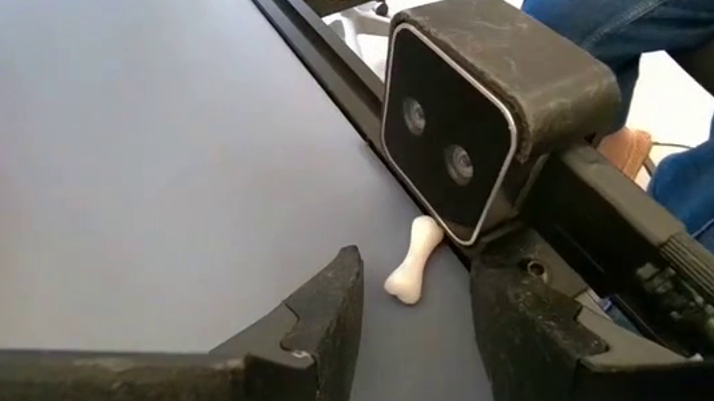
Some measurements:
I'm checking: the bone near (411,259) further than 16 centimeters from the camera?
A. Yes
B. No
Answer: B.
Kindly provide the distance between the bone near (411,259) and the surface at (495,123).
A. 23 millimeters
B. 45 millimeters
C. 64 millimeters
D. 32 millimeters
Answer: B.
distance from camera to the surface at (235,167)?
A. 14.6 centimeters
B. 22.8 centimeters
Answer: A.
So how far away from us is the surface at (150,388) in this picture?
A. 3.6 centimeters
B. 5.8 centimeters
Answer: A.
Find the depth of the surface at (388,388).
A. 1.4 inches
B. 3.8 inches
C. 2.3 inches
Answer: B.
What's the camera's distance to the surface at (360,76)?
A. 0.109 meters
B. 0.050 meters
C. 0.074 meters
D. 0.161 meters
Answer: D.
